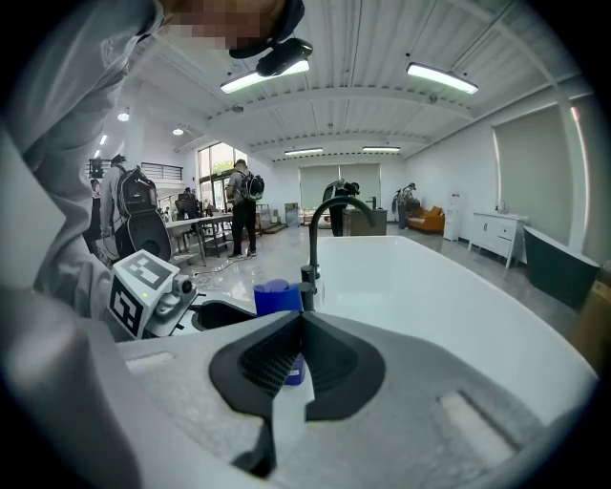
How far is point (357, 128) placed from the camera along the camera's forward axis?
3074 millimetres

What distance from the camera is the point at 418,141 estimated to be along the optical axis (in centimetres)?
297.7

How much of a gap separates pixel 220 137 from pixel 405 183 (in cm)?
618.6

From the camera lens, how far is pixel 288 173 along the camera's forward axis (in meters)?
5.09

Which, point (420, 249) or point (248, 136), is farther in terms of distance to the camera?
point (248, 136)

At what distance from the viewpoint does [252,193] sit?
220.2cm

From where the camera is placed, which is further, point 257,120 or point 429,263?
point 257,120

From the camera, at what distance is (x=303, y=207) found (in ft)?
17.88

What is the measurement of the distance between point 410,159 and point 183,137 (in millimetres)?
9808

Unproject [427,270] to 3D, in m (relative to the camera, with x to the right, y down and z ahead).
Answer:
(0.742, 0.170, 0.681)

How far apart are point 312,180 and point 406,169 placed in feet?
12.14

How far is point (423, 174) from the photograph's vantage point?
360.0 centimetres

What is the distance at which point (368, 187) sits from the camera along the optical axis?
193.52 inches

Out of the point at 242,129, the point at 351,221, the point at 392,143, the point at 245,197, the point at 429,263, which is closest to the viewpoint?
the point at 429,263

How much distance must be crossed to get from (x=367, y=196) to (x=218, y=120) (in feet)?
16.81

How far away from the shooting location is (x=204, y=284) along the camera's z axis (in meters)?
1.57

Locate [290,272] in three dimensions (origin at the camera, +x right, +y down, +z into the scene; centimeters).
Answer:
(-14.6, 41.2, 189.9)

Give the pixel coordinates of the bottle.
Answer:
(278,298)
